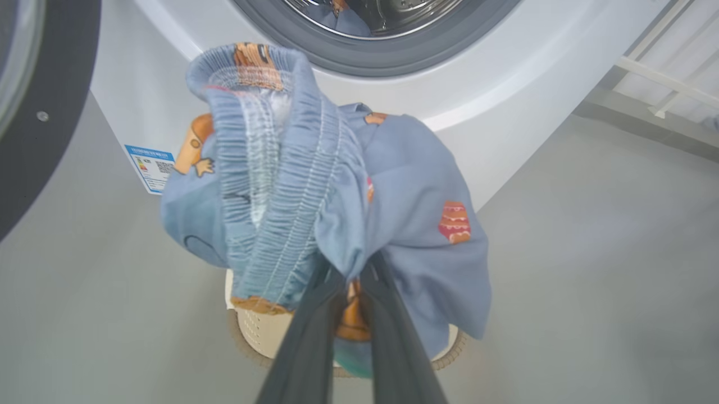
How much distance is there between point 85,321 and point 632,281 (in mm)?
1008

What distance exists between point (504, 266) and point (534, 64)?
1.279 ft

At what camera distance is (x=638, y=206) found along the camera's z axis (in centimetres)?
77.7

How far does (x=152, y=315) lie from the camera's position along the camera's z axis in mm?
366

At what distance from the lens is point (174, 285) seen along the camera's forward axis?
0.394m

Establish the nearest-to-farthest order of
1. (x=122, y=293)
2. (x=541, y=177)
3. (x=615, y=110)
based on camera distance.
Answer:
(x=122, y=293) < (x=541, y=177) < (x=615, y=110)

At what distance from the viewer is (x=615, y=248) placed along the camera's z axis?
647 millimetres

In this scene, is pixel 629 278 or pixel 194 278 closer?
pixel 194 278

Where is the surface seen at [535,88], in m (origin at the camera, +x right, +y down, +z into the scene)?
(0.198, -0.121, 0.302)

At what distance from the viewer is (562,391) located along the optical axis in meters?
0.417

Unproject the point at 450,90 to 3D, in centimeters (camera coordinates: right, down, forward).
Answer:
(10.8, -12.4, 32.2)

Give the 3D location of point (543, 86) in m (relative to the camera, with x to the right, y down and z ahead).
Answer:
(0.206, -0.122, 0.299)

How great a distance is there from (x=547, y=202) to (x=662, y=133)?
944 millimetres

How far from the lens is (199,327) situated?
0.370 metres

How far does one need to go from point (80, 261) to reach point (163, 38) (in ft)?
1.154

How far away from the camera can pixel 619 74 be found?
112.7 cm

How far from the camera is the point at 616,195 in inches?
30.93

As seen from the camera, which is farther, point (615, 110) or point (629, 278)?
point (615, 110)

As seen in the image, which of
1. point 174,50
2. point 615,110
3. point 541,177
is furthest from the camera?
point 615,110

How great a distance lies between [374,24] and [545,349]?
590 millimetres

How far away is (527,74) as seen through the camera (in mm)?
295

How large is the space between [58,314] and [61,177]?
9.85 inches
